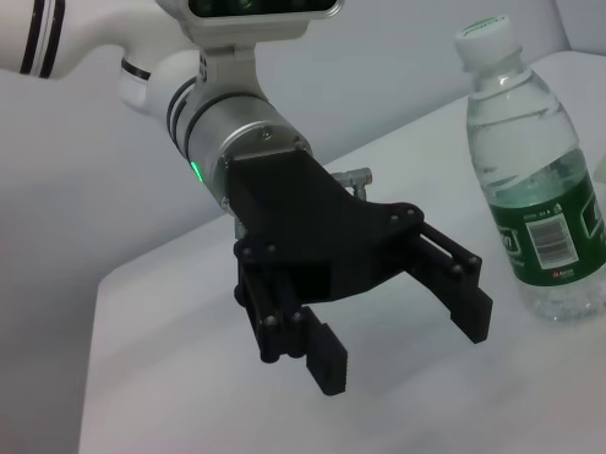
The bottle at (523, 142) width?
5.7 cm.
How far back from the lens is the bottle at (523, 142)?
39.4 cm.
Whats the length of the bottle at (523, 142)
17.9 cm.
